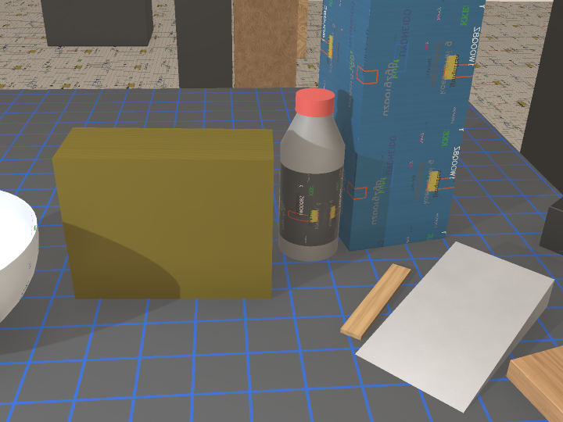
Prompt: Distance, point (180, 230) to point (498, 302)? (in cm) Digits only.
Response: 23.6

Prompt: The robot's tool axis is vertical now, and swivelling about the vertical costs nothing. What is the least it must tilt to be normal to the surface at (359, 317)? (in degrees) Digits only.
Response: 0

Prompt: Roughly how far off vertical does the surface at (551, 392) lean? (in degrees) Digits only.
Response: 90

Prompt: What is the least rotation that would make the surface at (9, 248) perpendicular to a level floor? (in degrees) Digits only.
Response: 32

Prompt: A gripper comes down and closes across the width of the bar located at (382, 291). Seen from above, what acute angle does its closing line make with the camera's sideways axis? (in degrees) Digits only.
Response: 30

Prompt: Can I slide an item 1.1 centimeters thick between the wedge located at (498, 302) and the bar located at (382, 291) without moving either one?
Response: no

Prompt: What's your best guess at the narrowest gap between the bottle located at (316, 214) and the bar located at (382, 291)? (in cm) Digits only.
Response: 5.0

